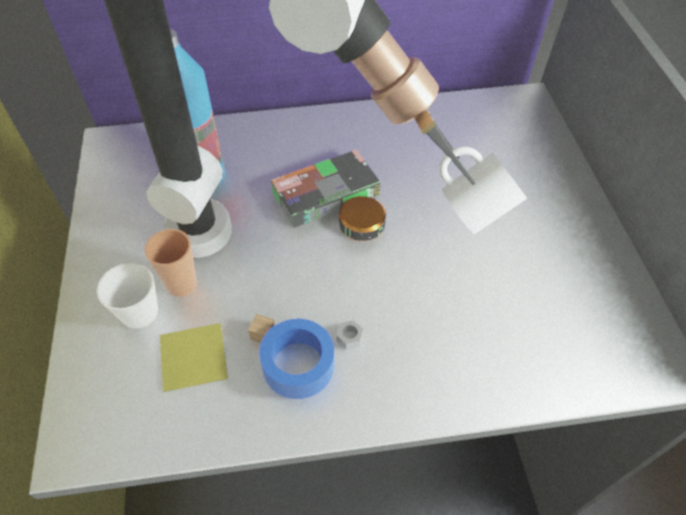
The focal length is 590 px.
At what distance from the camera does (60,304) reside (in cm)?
98.4

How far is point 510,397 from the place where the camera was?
899 millimetres

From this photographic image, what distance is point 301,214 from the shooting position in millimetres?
1065

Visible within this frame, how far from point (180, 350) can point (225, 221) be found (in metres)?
0.246

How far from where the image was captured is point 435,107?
4.216ft

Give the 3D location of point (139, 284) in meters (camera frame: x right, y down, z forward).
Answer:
(-0.336, 0.045, 0.969)

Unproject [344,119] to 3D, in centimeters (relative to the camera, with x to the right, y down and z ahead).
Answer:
(0.3, -29.3, 126.1)

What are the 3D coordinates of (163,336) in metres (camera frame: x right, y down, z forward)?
(-0.290, 0.127, 0.946)

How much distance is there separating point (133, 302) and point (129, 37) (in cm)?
44.8

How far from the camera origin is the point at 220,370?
0.912 metres

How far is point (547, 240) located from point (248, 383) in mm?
583

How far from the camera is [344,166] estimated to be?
3.696ft

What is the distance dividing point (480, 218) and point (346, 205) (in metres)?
0.361

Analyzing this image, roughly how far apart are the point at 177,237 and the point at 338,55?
44.4cm

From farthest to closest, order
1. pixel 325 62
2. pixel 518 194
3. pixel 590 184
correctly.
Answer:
pixel 325 62 > pixel 590 184 > pixel 518 194

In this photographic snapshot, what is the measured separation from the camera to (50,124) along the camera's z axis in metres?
2.574

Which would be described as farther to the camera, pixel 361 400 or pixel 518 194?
pixel 361 400

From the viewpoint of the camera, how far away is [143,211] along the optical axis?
43.52 inches

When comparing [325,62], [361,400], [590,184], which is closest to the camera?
[361,400]

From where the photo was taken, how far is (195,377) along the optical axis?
0.906 m

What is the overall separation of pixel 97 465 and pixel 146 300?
0.244 m
